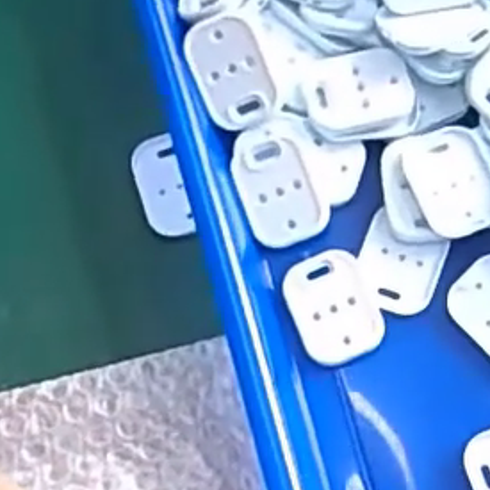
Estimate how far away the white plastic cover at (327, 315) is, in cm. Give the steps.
Edge pixels: (313, 256), (355, 360)
Actual span ~ 4.1 cm
Apparent span = sqrt((355 - 313)**2 + (360 - 256)**2) = 112 px
Focal length ~ 1020 px
Distance = focal length * actual span / apparent span = 1020 * 4.1 / 112 = 37.3 cm
